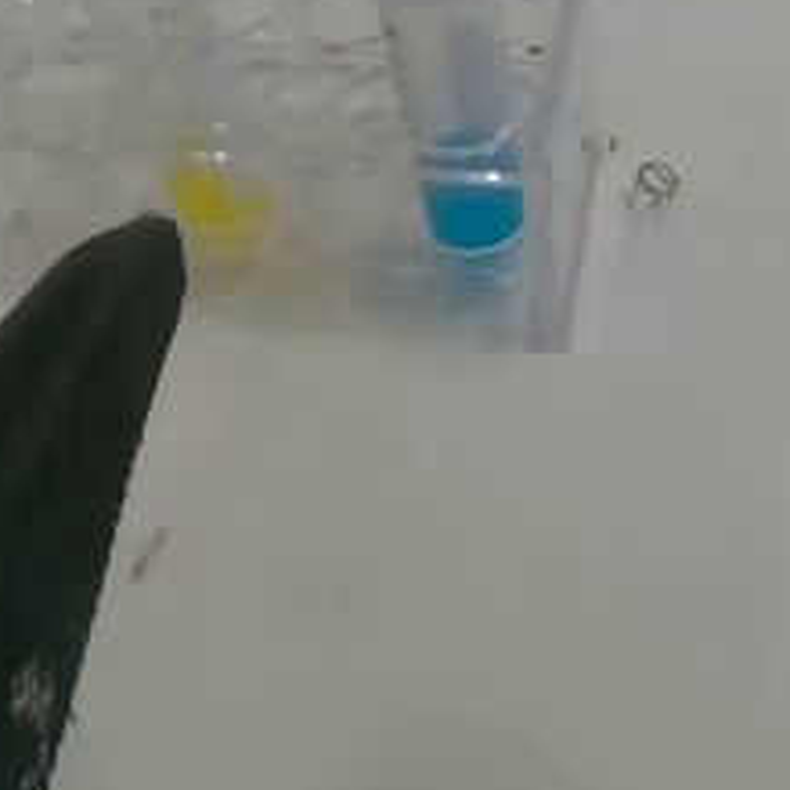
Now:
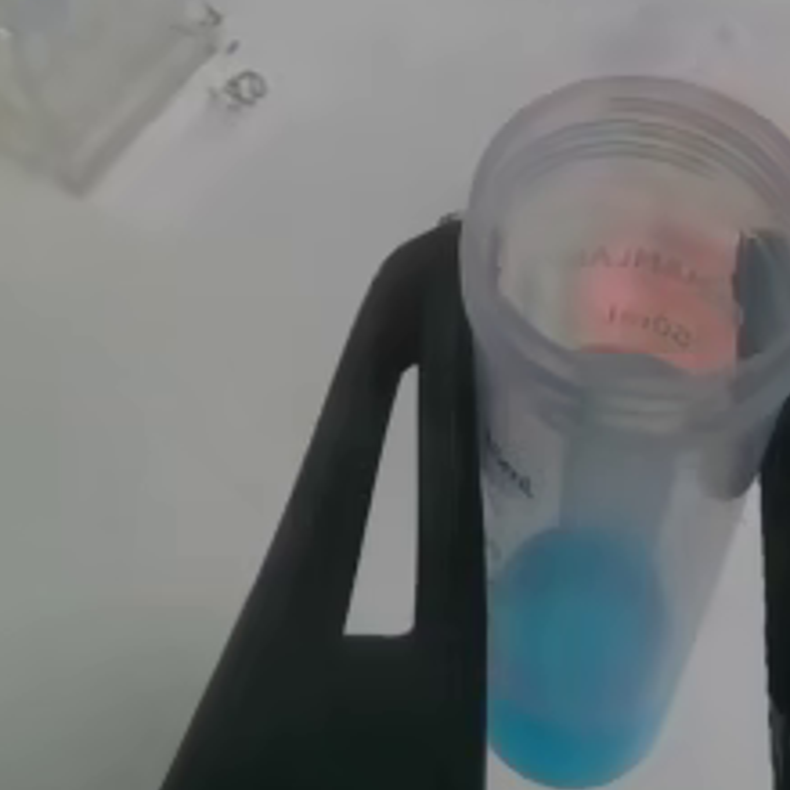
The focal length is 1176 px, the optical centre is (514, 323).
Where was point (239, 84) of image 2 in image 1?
[647, 179]
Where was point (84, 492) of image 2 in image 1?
out of view
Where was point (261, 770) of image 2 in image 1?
on the gripper
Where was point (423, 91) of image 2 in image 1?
out of view
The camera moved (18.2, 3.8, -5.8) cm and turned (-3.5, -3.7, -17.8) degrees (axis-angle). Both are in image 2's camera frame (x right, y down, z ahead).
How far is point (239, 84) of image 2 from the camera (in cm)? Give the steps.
Same point in image 1: (647, 179)
Lens distortion: small
Corrected for the turn = (647, 179) rotated by (3.5, 3.7, 17.8) degrees = (775, 165)
Disparity in x = 775 - 239 = 536 px
Pixels from centre = 775 - 514 = 261 px
Depth = (focal length * move right - pixels from centre * move ahead) / disparity = (1176 * 18.2 - 261 * (-5.8)) / 536 = (21403.2 - (-1513.8)) / 536 = 22917 / 536 = 42.8 cm
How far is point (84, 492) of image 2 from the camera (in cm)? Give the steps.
Same point in image 1: out of view, so can't triangulate
Estimated depth ≈ 33.7 cm
